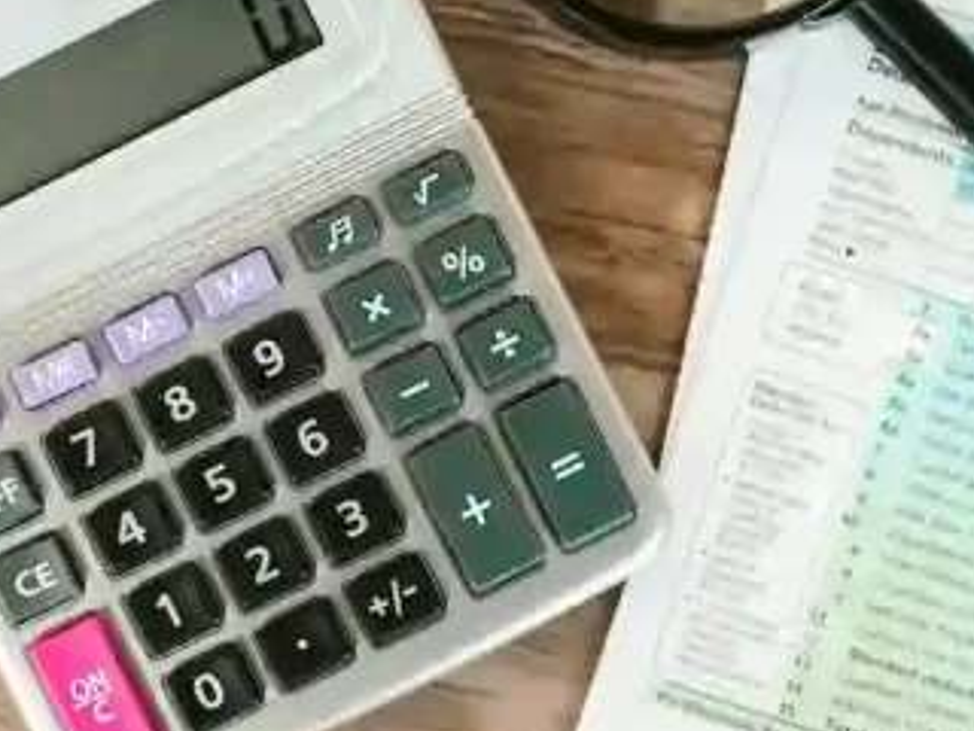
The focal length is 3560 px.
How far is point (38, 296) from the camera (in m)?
0.490
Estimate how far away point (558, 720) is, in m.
0.511
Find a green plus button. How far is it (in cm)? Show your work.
Position in the image: (476, 510)
Endpoints: (439, 437), (512, 580)
Span in the image = sqrt((512 - 439)^2 + (580 - 437)^2) = 161 px
True span ≈ 2.2 cm
Depth = focal length * true span / span in the image = 3560 * 2.2 / 161 = 48.6 cm
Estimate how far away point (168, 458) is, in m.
0.489
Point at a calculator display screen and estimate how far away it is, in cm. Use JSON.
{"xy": [89, 98], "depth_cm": 48.8}
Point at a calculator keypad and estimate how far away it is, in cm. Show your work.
Position in the image: (275, 467)
Endpoints: (1, 607), (555, 333)
Span in the image = sqrt((555 - 1)^2 + (607 - 333)^2) = 618 px
True span ≈ 8.5 cm
Depth = focal length * true span / span in the image = 3560 * 8.5 / 618 = 49.0 cm
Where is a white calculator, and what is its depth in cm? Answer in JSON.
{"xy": [187, 296], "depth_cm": 49.0}
